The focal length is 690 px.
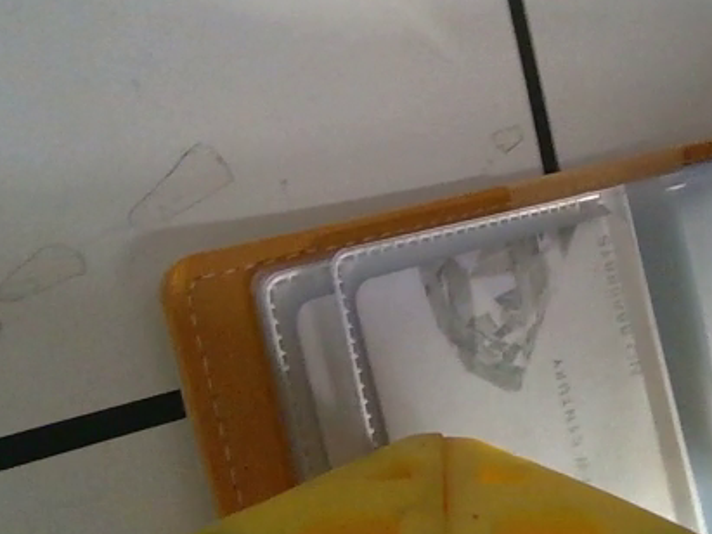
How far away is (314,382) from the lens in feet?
0.320

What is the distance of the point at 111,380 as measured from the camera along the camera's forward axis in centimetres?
9.4

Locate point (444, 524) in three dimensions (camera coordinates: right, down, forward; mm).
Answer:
(9, 26, 70)

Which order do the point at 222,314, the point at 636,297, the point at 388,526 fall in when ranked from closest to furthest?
the point at 388,526
the point at 222,314
the point at 636,297

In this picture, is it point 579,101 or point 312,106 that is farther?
point 579,101

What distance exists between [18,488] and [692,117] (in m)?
0.136

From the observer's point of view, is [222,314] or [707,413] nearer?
[222,314]

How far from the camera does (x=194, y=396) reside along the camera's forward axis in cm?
9.5

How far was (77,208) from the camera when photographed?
9.3 centimetres

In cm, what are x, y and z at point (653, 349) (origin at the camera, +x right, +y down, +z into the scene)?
(5.4, 1.5, 12.1)

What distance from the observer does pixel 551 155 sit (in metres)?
0.123

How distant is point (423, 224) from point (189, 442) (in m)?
0.046

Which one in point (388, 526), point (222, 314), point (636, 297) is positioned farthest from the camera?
point (636, 297)

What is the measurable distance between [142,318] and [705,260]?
10.2 cm

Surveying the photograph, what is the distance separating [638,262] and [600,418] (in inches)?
1.15

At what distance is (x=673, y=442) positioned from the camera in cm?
12.0

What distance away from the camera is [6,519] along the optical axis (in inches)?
3.49

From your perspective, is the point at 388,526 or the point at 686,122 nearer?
the point at 388,526

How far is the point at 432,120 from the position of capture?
11.4 cm

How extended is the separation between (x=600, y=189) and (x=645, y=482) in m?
0.052

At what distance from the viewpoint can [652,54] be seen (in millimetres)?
135

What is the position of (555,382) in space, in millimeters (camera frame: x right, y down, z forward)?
(33, 19, 111)

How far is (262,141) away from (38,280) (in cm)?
3.5
